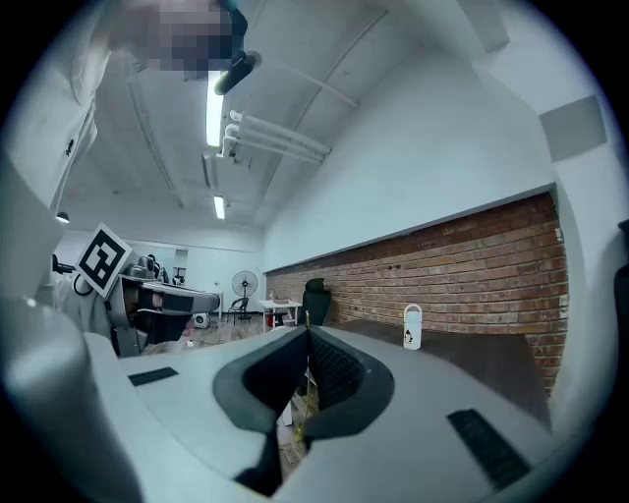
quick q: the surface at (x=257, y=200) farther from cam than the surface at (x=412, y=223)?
yes
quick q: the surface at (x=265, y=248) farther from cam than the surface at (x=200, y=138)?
yes
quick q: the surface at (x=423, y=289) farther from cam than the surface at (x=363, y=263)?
no
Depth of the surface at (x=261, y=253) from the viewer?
The surface at (x=261, y=253) has a depth from the camera of 4.81 m.
